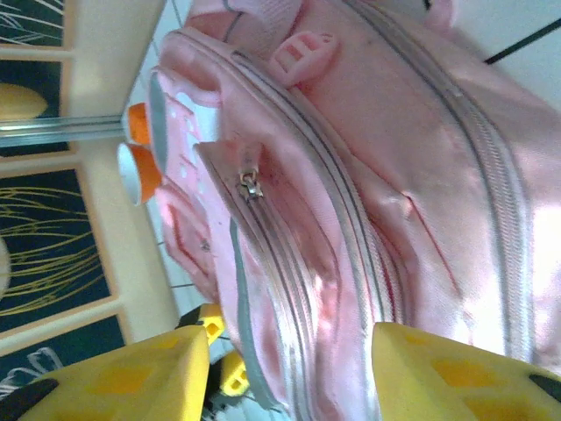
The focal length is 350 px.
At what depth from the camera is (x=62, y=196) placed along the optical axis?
2.538ft

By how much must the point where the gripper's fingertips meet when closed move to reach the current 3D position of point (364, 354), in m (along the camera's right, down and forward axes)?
(0.038, 0.032, 0.071)

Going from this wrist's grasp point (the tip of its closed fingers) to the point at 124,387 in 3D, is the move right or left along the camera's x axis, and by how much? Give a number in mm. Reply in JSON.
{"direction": "left", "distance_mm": 34}

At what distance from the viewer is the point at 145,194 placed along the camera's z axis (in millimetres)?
615

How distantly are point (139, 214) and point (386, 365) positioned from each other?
847 millimetres

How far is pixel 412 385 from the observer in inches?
2.53

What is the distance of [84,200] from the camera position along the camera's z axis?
0.794m

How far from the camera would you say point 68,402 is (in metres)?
0.058

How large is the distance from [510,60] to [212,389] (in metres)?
0.355

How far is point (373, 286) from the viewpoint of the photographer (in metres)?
0.159

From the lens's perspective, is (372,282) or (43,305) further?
(43,305)

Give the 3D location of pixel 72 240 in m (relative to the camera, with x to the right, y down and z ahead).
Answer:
(-0.462, 0.059, 0.764)

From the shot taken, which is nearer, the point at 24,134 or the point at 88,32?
the point at 88,32

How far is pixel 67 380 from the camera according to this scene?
6.4cm

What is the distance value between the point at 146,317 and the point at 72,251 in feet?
0.728

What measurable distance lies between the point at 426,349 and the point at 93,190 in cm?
87.6

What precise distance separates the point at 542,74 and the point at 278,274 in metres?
0.167

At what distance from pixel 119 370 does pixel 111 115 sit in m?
0.880

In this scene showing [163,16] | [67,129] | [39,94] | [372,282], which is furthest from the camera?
[67,129]

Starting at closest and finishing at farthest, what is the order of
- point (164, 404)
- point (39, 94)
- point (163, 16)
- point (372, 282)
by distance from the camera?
point (164, 404), point (372, 282), point (163, 16), point (39, 94)

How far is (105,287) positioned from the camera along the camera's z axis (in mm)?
779

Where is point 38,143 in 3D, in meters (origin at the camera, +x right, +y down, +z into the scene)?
(-0.537, -0.157, 0.761)

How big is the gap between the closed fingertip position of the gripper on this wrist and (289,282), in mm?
74

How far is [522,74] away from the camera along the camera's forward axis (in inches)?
7.08

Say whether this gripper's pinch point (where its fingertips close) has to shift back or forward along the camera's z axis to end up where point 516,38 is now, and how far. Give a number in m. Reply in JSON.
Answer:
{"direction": "forward", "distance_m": 0.085}

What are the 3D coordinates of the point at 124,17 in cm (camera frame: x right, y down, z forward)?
(-23.9, -30.3, 52.8)

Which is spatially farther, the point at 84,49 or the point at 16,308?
the point at 16,308
